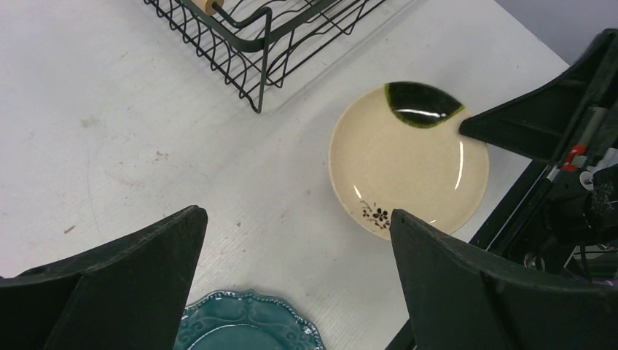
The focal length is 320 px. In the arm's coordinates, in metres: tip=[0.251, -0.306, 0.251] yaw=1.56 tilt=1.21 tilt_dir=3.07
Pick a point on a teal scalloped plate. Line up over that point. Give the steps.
Teal scalloped plate: pixel (245, 320)
Spot straight below the gripper: (272, 255)
Error right in the picture ~ -0.026 m
Error up in the picture ~ -0.070 m
Picture right, in the arm's axes = (cos(yaw), sin(yaw)) = (cos(1.56), sin(1.56)) = (0.011, 1.000)
Picture up, in the arm's axes = (-sin(yaw), cos(yaw)) = (-1.000, 0.011)
Move = error right * picture right + error up * picture up = -0.026 * (0.011, 1.000) + (-0.070) * (-1.000, 0.011) = (0.070, -0.027) m
New position = tip + move = (0.251, -0.306) + (0.070, -0.027) = (0.321, -0.333) m
Distance to move = sqrt(0.070**2 + (-0.027)**2) = 0.075 m
Lined up to begin with (within 0.02 m)? 0.075 >= 0.02, so no
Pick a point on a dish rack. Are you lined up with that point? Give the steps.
Dish rack: pixel (256, 47)
Spot straight below the gripper: (272, 255)
Error right in the picture ~ -0.029 m
Error up in the picture ~ 0.162 m
Picture right, in the arm's axes = (cos(yaw), sin(yaw)) = (cos(1.56), sin(1.56)) = (0.011, 1.000)
Picture up, in the arm's axes = (-sin(yaw), cos(yaw)) = (-1.000, 0.011)
Move = error right * picture right + error up * picture up = -0.029 * (0.011, 1.000) + 0.162 * (-1.000, 0.011) = (-0.162, -0.027) m
New position = tip + move = (0.251, -0.306) + (-0.162, -0.027) = (0.089, -0.333) m
Distance to move = sqrt((-0.162)**2 + (-0.027)**2) = 0.164 m
Lined up (within 0.02 m)? 0.164 >= 0.02, so no
